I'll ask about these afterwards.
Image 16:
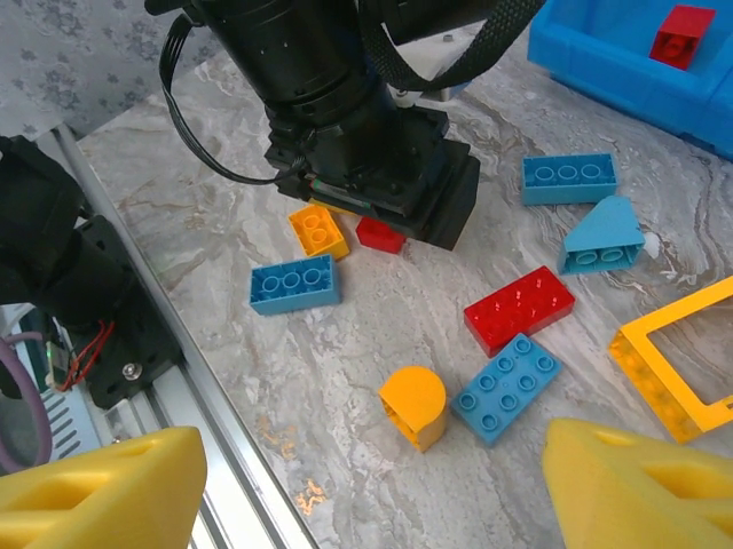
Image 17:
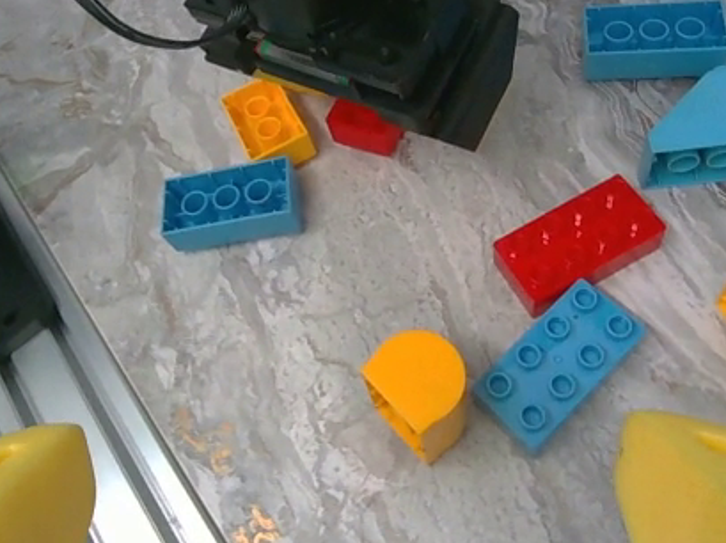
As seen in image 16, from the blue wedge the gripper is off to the left.
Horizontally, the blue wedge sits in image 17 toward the right.
